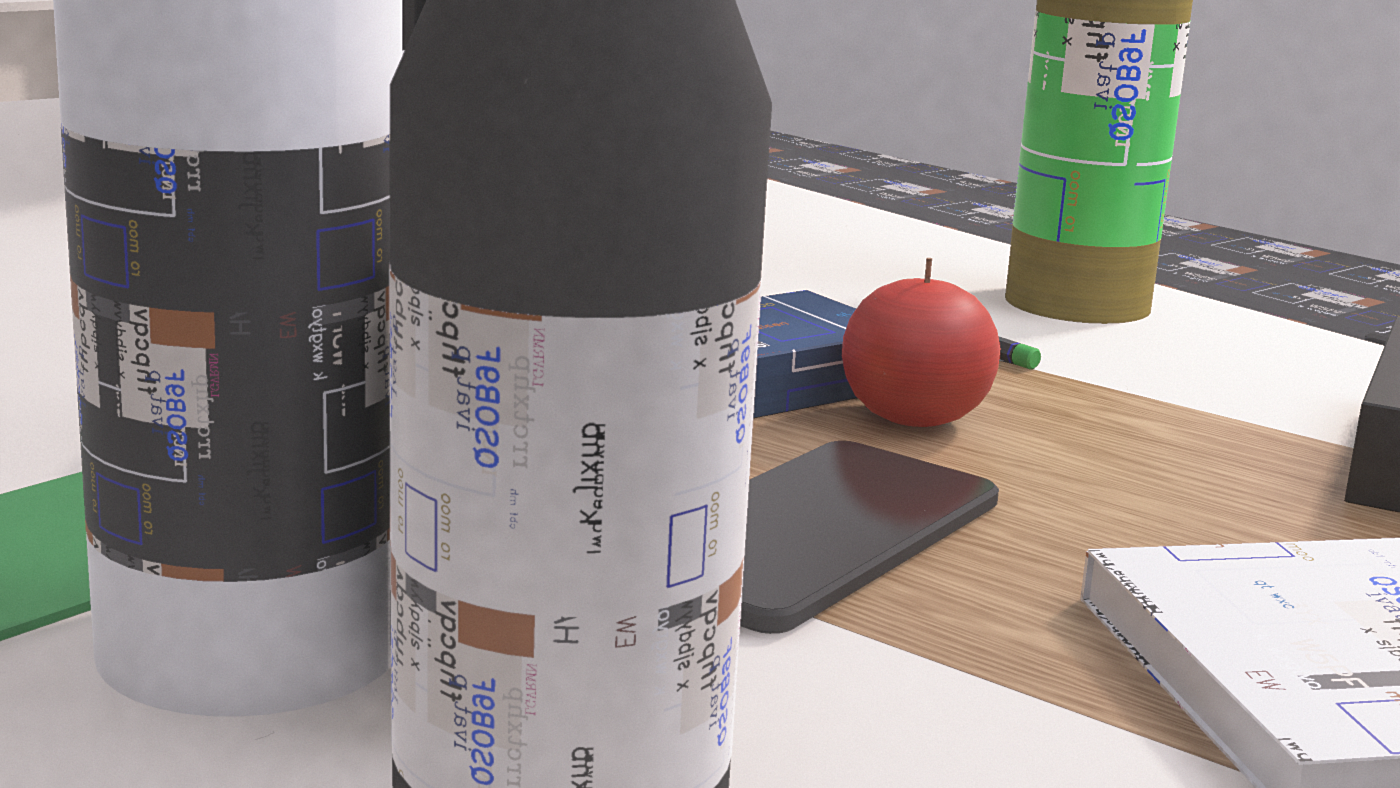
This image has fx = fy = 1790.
What depth would a depth sensor at the camera report for the point at 905,405?
Answer:
approximately 28.4 inches
Can you measure the point at 905,405 to the point at 646,415?
Answer:
approximately 15.3 inches
From the point at 871,146, how far is the phone @ 844,526?
Answer:
approximately 179.1 inches
Depth check: which is nearer the camera, the phone @ 844,526 or the point at 646,415?
Answer:
the point at 646,415
Which has the lower depth value, the point at 871,146 or the point at 493,777?
Answer:
the point at 493,777
Less than 300 inches from the camera: is that where the point at 1334,175 is? Return a boolean.
Answer:
true
Estimate how far from the lens the point at 83,569 is.
Answer:
approximately 22.2 inches
how far away is the point at 563,751 from the camera in this shot
Answer:
approximately 14.3 inches
